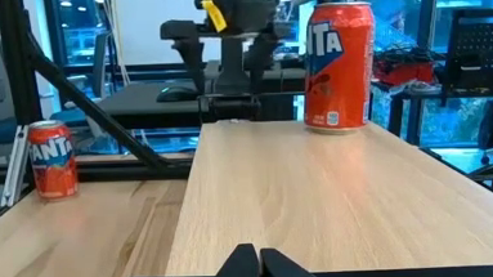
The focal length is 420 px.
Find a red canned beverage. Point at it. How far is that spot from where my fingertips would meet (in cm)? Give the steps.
Where the fingertips would meet: at (266, 262), depth: about 10.9 cm
Red canned beverage: at (340, 25), depth: about 38.3 cm
Forward = object depth - fingertip depth = 38.3 - 10.9 = 27.4 cm
Right of the fingertips: about 9.5 cm
Down from the fingertips: about -17.2 cm
Total distance = sqrt(forward^2 + right^2 + down^2) = sqrt(27.4^2 + 9.5^2 + (-17.2)^2) = 33.7 cm
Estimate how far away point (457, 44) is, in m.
1.86
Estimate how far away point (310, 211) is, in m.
0.24
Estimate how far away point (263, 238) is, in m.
0.21
